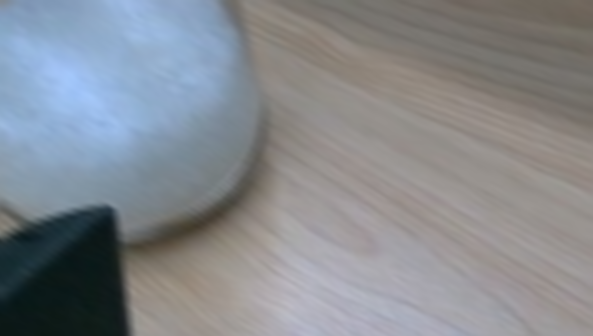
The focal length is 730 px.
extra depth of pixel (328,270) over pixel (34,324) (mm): 140
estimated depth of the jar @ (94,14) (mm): 195
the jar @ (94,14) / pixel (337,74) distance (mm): 124
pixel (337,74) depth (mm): 299
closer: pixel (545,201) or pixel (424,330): pixel (424,330)
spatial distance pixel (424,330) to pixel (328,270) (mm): 35
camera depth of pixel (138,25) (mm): 199
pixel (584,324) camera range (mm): 192
